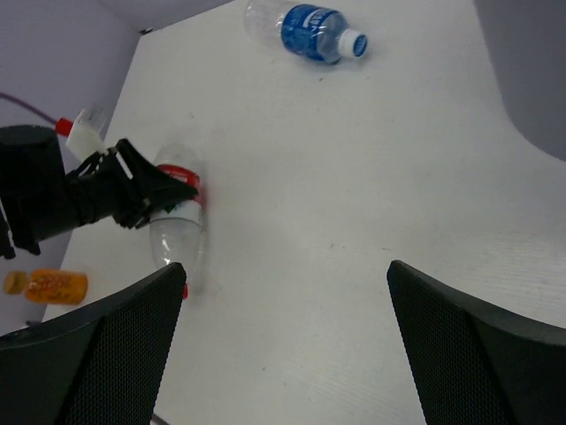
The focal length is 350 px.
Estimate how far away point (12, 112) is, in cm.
69.5
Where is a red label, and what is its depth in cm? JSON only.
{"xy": [186, 176], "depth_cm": 50.4}
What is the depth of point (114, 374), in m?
0.09
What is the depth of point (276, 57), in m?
0.54
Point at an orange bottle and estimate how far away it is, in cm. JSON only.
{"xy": [46, 287], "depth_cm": 60.7}
